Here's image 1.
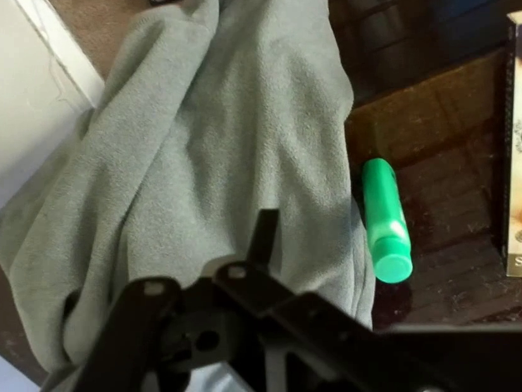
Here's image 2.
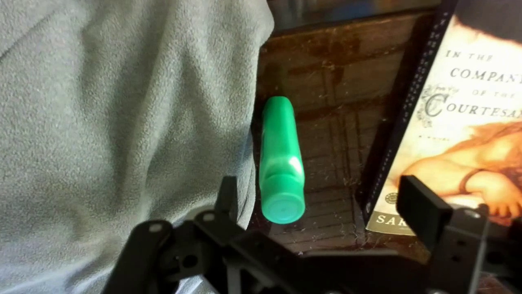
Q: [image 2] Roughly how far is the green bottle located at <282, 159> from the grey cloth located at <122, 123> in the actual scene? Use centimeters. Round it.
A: Estimated: 10 centimetres.
